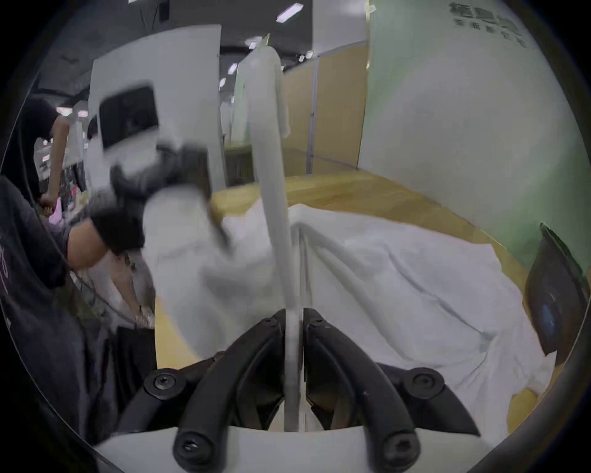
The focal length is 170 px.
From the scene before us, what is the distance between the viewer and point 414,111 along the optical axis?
1.395 ft

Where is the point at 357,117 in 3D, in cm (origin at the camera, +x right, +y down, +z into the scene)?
(28.6, -55.4, 65.6)

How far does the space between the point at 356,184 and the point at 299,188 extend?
0.214m

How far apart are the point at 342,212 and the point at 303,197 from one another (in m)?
0.124

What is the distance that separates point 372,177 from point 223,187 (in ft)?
4.454

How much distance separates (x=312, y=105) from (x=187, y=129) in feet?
3.289

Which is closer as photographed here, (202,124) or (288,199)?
(288,199)

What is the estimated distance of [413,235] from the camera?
296 mm

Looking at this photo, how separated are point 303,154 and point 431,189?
34.44 inches

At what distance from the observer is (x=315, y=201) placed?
448mm

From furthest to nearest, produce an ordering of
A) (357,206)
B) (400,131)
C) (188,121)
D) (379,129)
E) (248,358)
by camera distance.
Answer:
1. (188,121)
2. (379,129)
3. (400,131)
4. (357,206)
5. (248,358)

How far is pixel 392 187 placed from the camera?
0.578m

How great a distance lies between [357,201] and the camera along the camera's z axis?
452 millimetres

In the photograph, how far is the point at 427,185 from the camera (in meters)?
0.496

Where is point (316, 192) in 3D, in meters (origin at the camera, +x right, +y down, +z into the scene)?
(0.062, -0.128, 0.497)

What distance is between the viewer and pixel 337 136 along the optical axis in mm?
805

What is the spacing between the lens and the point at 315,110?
87.3 cm

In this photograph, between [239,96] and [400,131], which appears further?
[239,96]

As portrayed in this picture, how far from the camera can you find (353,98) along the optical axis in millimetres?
625

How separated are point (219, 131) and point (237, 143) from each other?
2.525ft

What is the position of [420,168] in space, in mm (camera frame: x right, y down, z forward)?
(455, -250, 499)

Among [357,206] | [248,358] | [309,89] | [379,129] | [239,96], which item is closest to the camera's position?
[248,358]

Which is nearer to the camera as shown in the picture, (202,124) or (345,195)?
(345,195)
